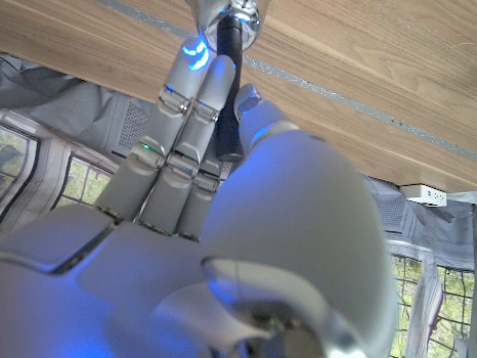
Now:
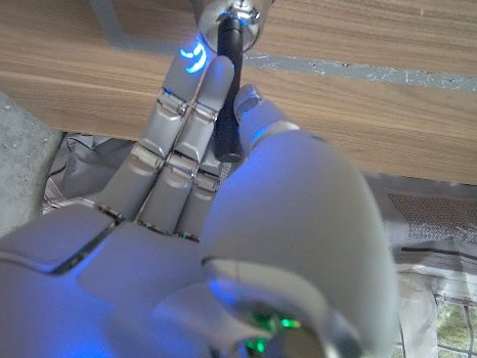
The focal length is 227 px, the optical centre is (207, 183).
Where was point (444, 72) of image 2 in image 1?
[260, 59]
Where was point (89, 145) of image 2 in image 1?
[17, 67]
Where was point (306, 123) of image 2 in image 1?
hidden
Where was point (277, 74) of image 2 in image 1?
[172, 36]
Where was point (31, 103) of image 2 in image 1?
out of view
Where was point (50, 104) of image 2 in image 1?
out of view
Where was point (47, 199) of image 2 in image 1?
out of view
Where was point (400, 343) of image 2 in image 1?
hidden
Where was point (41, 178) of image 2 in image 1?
out of view
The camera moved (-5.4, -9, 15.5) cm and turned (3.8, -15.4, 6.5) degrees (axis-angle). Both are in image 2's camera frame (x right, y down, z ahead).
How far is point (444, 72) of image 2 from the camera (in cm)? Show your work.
Same point in image 1: (260, 59)
Lens distortion: small, but non-square pixels can throw off triangulation
Depth ~ 21.7 cm
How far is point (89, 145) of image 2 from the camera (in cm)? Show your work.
Same point in image 1: (17, 67)
Lens distortion: small, but non-square pixels can throw off triangulation
Depth ~ 47.6 cm
